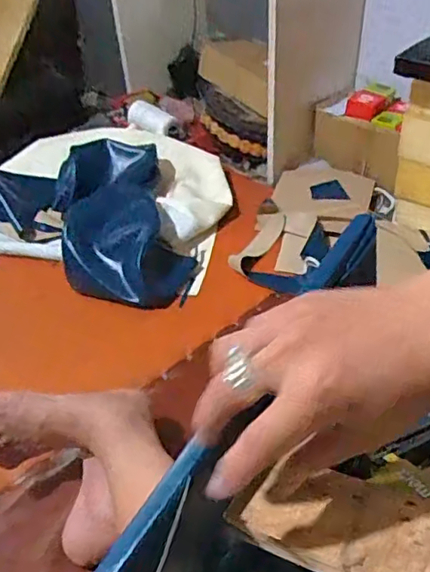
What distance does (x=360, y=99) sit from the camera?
1.20 meters

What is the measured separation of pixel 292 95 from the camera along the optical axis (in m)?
1.30

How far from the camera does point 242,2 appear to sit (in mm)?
1440

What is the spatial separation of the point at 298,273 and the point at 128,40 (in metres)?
0.94

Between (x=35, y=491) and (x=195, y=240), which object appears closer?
(x=35, y=491)

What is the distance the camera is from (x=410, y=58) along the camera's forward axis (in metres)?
0.95

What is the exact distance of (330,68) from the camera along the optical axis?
1262 mm

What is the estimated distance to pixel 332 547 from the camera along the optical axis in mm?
312

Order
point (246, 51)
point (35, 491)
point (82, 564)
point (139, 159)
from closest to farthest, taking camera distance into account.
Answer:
point (82, 564) → point (35, 491) → point (139, 159) → point (246, 51)

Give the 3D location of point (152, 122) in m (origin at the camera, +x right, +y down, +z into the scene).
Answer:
(-0.135, -0.364, 1.376)

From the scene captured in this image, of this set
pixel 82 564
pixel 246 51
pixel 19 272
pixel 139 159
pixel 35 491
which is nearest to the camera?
pixel 82 564

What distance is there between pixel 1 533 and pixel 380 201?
0.92 metres

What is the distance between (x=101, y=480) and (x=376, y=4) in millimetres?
1046

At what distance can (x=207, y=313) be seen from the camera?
987mm

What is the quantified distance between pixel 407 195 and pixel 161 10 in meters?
0.82

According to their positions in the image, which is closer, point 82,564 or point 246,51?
point 82,564

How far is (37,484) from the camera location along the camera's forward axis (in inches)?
28.71

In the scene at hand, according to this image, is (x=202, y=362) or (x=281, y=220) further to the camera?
(x=281, y=220)

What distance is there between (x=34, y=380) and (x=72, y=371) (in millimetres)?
62

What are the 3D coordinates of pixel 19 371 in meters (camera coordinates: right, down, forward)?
(-0.312, 0.142, 0.930)

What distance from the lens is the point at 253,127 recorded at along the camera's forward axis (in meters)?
1.32

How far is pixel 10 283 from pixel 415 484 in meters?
0.84

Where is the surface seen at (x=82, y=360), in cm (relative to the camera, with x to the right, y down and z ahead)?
(-21.1, 12.4, 92.1)
